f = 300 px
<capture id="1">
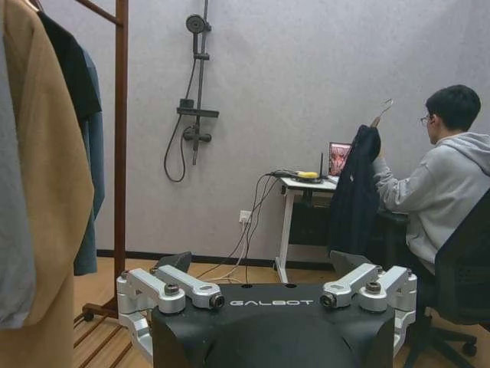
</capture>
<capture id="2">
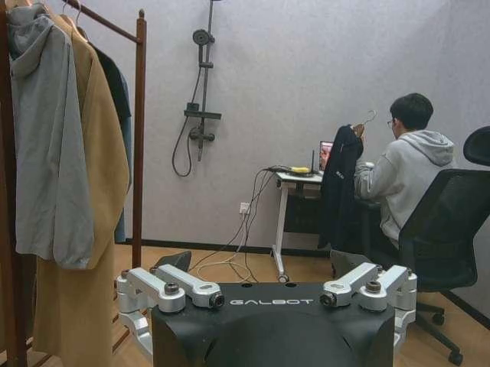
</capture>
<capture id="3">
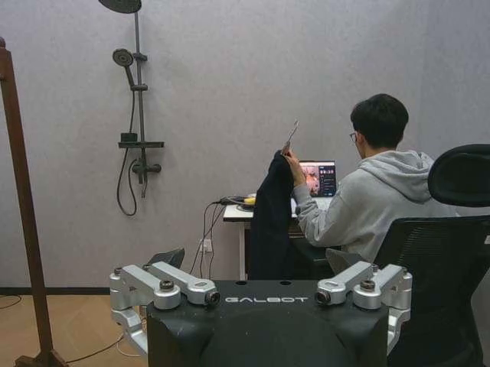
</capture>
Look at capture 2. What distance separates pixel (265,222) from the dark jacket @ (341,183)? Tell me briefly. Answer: About 1.04 metres apart.
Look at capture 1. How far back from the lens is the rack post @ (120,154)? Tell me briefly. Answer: 1.30 metres from the camera.
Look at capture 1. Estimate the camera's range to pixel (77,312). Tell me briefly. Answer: Roughly 1.59 metres from the viewpoint.
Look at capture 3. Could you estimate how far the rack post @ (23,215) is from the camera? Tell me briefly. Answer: Somewhere near 1.28 metres.
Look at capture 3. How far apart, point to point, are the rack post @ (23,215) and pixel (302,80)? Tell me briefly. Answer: approx 1.69 metres
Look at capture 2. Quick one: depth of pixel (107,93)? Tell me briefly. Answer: 0.79 metres or so.
